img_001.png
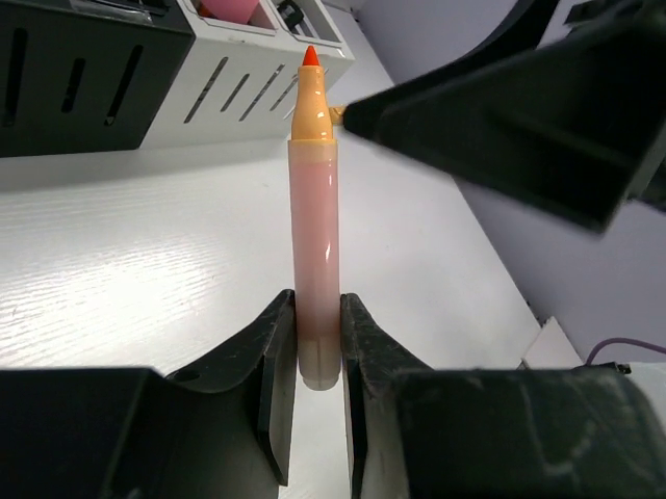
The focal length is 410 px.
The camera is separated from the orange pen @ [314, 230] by 12 cm.
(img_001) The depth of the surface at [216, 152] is 40 cm.
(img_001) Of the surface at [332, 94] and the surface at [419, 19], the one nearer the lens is the surface at [332, 94].
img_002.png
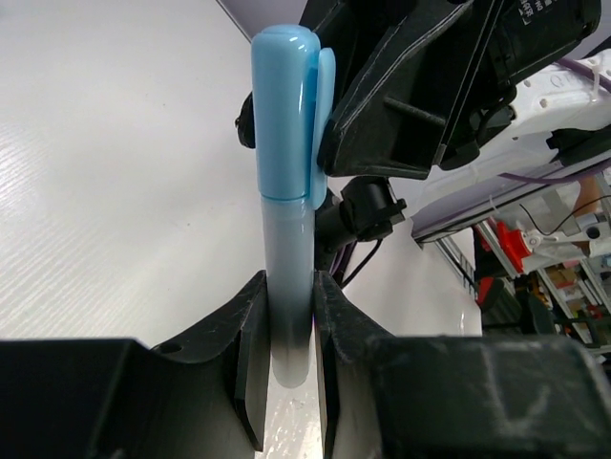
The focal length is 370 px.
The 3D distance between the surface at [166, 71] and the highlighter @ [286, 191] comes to 47 cm.
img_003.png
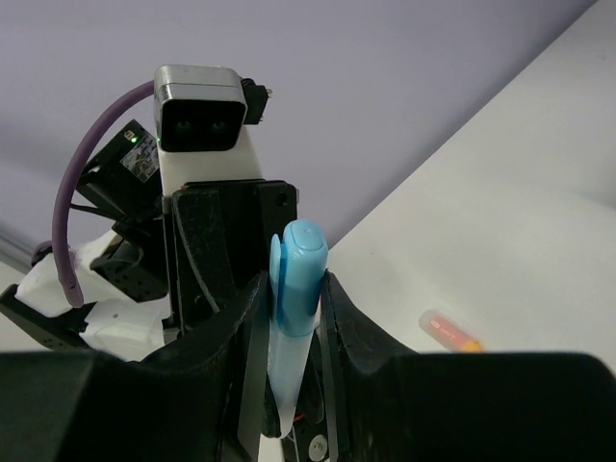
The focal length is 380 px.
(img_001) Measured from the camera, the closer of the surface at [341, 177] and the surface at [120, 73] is the surface at [120, 73].
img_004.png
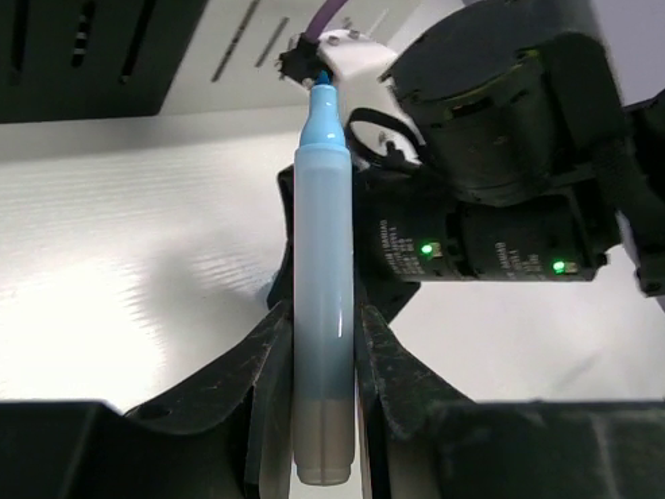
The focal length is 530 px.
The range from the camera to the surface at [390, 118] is 27 cm.
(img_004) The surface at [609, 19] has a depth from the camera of 68 cm.
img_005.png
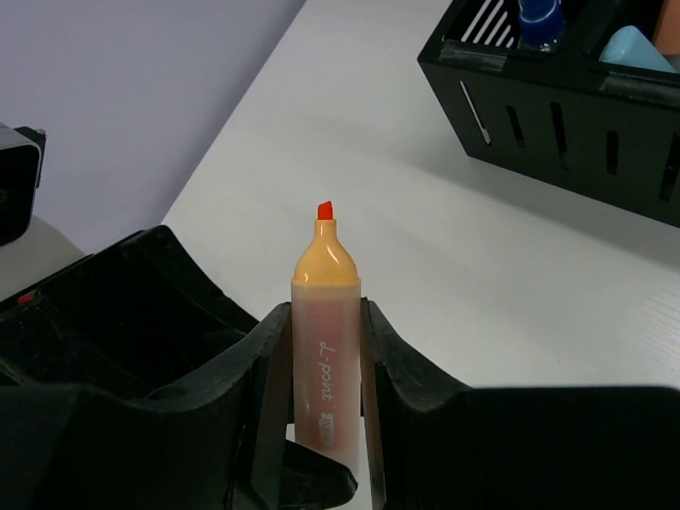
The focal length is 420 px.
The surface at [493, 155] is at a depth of 34 cm.
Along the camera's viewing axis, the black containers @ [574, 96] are 22 cm out.
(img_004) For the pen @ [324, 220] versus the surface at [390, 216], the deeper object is the surface at [390, 216].
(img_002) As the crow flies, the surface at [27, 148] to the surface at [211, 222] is 19 cm.
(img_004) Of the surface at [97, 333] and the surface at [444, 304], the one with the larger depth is the surface at [444, 304].
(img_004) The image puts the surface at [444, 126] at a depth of 18 cm.
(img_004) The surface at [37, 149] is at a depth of 32 cm.
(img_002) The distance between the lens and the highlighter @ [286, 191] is 10 cm.
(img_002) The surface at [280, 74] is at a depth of 8 cm.
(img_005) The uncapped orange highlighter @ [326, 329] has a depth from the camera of 14 cm.
